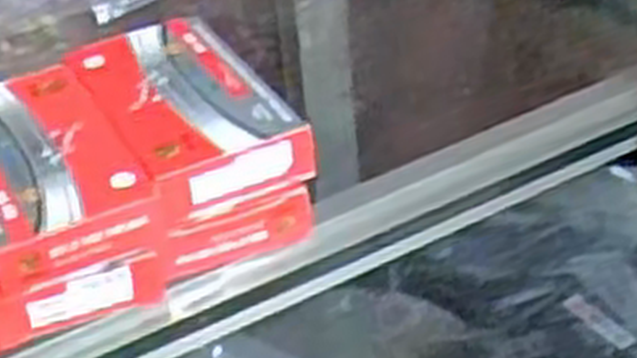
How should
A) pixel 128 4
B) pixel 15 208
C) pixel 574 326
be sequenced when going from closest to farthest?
pixel 15 208 → pixel 128 4 → pixel 574 326

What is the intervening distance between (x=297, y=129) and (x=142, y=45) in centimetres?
8.7

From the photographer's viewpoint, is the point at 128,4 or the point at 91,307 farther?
the point at 128,4

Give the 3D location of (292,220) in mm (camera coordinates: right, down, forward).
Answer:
(-9, 14, 428)

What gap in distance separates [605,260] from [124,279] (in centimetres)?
45.9

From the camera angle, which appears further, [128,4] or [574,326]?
[574,326]

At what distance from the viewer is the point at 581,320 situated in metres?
0.77

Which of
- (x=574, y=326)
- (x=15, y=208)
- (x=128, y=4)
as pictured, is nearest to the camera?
(x=15, y=208)

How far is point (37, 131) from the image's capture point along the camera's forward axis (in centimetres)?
43.0

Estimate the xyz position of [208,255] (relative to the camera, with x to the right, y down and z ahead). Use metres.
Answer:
(-0.037, 0.026, 0.420)

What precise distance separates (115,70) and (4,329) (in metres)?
0.11

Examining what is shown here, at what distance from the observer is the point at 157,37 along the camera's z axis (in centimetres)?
47.3

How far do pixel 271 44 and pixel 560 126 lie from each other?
1.150 feet

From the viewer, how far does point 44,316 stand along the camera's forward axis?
39.9 centimetres

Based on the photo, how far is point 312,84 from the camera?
32.30 inches

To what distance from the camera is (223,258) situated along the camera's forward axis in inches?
16.64

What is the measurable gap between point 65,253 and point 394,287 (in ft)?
1.50

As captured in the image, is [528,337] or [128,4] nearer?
[128,4]

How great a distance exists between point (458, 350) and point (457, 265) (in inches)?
2.50

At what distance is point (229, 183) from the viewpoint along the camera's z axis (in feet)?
1.35

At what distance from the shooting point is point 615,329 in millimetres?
761

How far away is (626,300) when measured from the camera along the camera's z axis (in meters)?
0.77

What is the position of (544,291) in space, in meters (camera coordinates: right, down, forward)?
(0.141, 0.070, 0.794)
